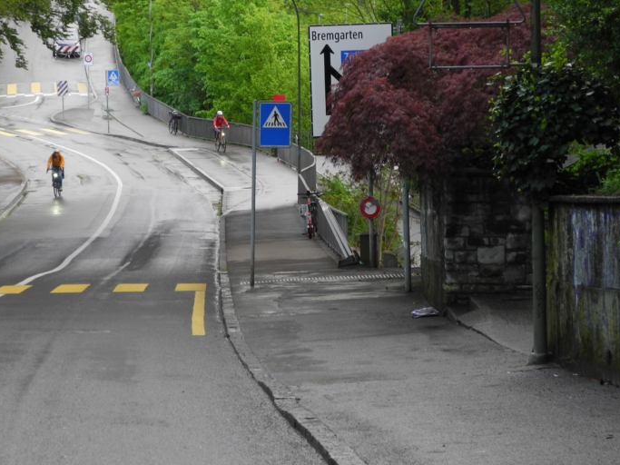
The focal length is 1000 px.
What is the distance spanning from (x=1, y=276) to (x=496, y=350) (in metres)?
13.8

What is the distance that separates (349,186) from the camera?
32.2 meters

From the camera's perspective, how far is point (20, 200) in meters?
39.8

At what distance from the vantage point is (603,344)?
30.1 feet

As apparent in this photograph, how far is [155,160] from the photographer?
52023 millimetres

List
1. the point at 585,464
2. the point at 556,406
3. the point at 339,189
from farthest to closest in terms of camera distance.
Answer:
the point at 339,189, the point at 556,406, the point at 585,464

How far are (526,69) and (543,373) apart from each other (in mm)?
3199

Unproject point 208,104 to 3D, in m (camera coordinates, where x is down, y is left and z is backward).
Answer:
(-9.73, 7.76, -75.97)

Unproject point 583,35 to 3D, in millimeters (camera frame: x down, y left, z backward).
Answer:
(-2162, -3006, -11009)

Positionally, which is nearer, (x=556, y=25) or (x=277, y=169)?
(x=556, y=25)

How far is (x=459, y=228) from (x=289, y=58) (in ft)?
161

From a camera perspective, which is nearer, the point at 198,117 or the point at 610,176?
the point at 610,176

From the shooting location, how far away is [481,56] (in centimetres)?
1486

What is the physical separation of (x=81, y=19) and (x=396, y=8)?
16964 millimetres

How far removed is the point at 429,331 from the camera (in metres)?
13.3

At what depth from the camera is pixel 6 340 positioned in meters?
12.5

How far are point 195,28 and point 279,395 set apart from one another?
62.1 m

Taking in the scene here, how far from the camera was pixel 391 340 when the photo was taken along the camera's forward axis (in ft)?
41.4

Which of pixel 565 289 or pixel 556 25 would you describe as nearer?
pixel 565 289

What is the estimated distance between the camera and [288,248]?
26245 millimetres

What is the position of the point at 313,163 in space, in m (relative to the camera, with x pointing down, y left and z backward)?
(-2.70, -0.14, -38.72)

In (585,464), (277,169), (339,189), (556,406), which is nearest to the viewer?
(585,464)

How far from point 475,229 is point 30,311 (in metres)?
6.99
